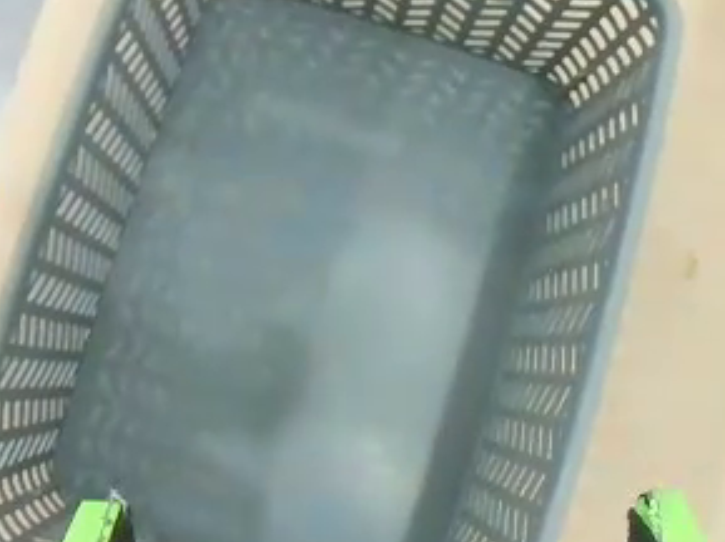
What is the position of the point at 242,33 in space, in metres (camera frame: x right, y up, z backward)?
(-0.062, 0.123, -0.458)

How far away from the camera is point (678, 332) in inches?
18.37

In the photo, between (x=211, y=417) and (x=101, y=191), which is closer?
(x=101, y=191)

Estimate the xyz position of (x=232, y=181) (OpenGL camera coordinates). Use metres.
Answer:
(-0.066, 0.045, -0.453)

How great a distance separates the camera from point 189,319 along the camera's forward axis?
44.6 centimetres

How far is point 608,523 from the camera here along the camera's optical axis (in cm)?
45.4

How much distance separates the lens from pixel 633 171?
35.5 centimetres

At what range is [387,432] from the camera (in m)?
0.449

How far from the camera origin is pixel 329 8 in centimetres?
46.2

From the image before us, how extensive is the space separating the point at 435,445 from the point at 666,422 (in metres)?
0.125

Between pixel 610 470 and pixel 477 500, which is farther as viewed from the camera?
pixel 610 470

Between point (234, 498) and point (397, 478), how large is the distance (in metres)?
0.082

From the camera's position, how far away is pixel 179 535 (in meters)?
0.433

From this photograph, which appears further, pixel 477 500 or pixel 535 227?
pixel 535 227

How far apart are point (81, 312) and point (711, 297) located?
0.327 metres

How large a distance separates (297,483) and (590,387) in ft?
0.558

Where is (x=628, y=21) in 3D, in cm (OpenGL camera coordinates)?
(11.8, 10.9, -38.0)

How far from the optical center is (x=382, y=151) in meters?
0.460

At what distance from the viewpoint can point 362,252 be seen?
456 mm

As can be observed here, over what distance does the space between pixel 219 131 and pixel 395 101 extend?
0.091m

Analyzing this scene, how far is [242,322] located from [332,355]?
0.048m
